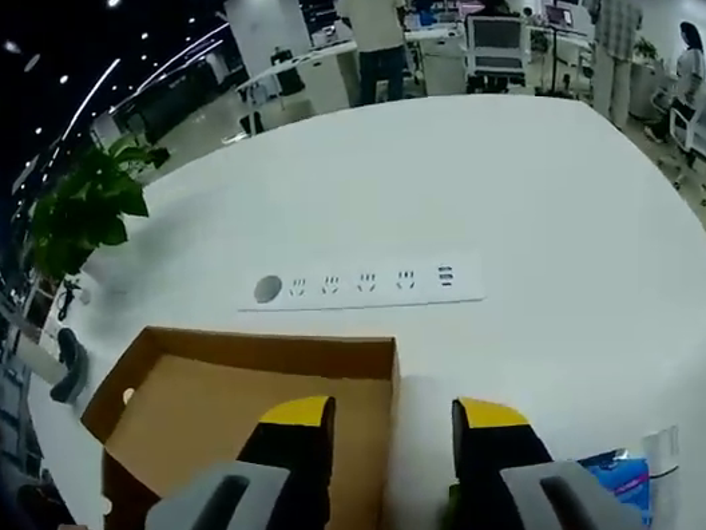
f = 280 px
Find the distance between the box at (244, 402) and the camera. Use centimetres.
21.6 centimetres
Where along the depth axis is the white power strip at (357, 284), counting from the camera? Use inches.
12.1 inches
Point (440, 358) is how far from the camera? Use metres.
0.229 metres
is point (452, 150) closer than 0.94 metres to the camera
yes
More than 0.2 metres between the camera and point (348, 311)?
yes
